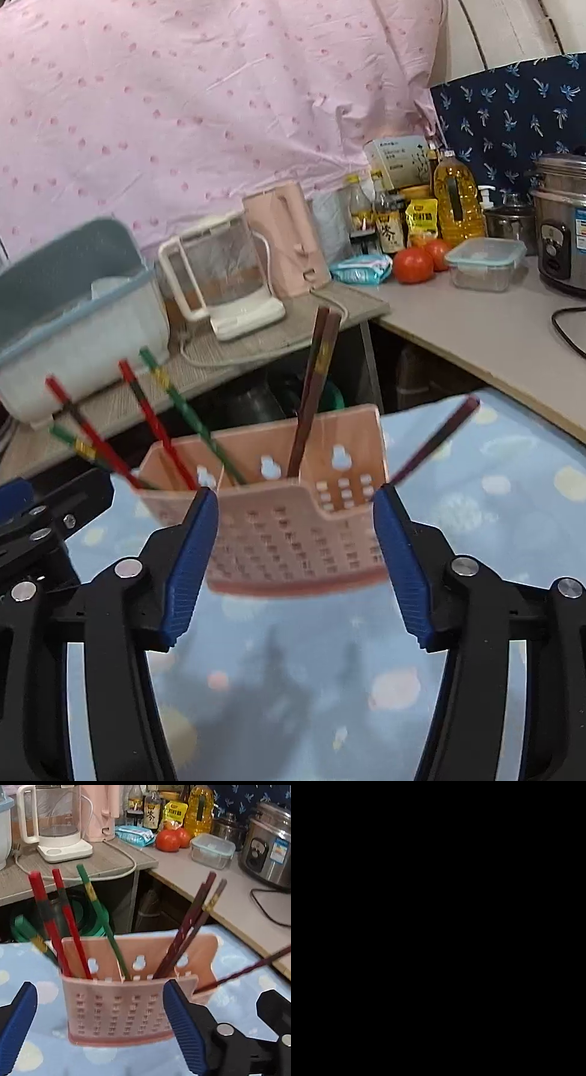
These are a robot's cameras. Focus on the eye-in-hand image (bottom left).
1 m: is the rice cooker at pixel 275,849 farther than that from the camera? nope
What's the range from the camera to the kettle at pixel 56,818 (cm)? Seen from the camera, the kettle at pixel 56,818 lies at a depth of 55.3 cm.
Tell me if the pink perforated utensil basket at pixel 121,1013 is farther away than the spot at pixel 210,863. nope
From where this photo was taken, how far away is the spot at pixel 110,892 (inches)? The estimated depth of the spot at pixel 110,892 from the camera is 31.5 in.
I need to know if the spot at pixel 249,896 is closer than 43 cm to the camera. nope
